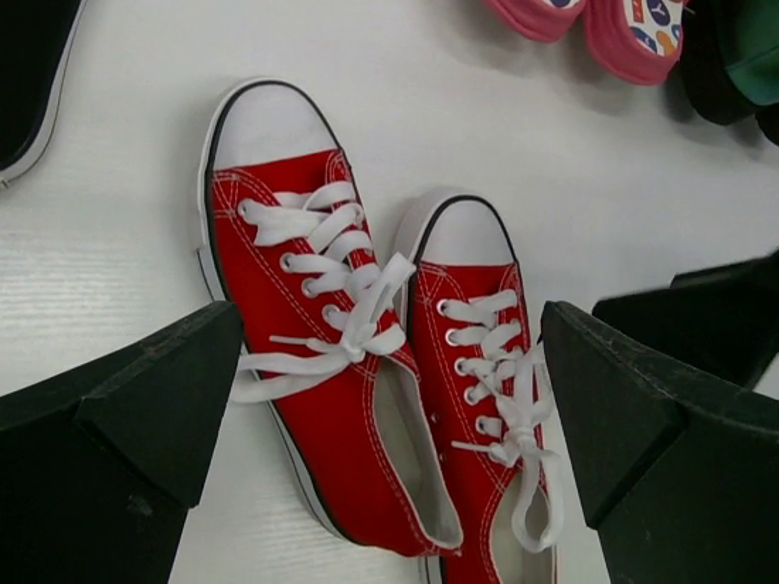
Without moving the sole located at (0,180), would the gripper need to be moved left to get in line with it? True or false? true
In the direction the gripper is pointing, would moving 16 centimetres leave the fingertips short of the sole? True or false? false
